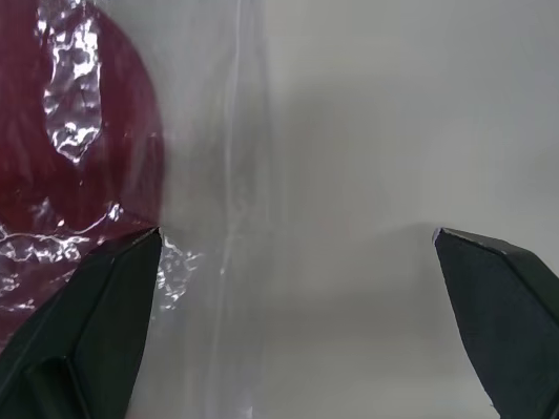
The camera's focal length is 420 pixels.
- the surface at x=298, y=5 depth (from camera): 108 mm
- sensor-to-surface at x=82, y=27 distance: 97 mm
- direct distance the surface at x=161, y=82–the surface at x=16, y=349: 70 mm
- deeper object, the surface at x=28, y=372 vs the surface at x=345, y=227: the surface at x=345, y=227
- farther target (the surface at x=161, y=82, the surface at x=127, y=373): the surface at x=161, y=82
